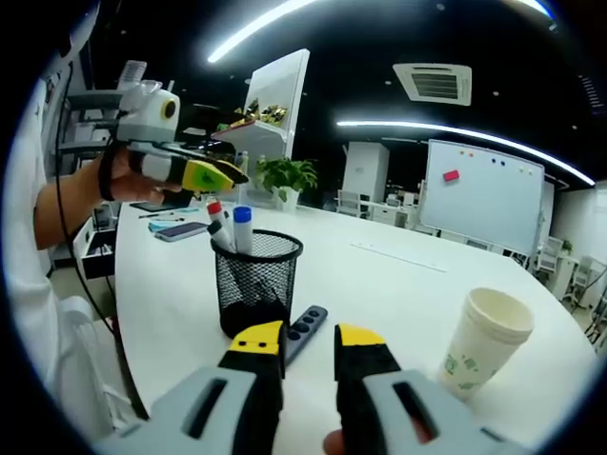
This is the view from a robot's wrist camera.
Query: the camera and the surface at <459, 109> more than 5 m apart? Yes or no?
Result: No.
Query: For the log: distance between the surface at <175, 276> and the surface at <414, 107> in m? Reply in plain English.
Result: That's roughly 3.87 m.
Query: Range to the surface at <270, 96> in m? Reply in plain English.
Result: About 1.45 m.
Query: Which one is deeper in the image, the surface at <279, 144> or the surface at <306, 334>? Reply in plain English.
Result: Looks like the surface at <279, 144>.
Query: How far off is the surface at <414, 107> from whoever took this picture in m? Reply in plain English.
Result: About 2.65 m.
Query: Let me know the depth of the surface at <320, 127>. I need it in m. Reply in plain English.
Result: Roughly 4.78 m.
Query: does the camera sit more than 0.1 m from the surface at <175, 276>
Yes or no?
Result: Yes.
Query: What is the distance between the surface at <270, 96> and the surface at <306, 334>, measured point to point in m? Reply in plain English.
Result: Roughly 1.80 m.
